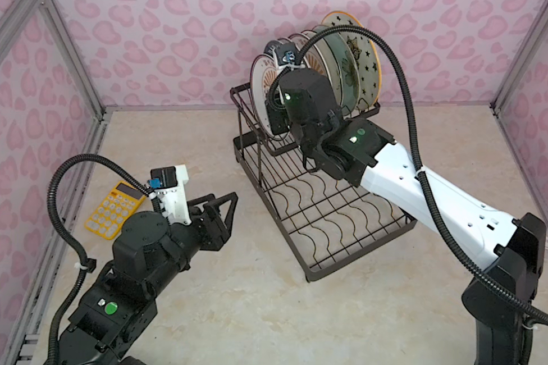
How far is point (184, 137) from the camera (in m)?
1.177
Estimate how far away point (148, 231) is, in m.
0.530
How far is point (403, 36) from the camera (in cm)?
109.2
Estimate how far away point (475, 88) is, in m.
1.228
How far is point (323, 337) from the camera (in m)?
0.831
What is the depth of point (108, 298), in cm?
53.1
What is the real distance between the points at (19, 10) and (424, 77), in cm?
100.8
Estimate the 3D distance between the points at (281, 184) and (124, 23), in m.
0.562
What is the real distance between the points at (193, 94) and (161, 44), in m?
0.188
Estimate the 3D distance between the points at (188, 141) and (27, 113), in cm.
39.3
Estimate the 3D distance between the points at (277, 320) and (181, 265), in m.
0.331
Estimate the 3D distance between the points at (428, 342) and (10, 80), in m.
1.016
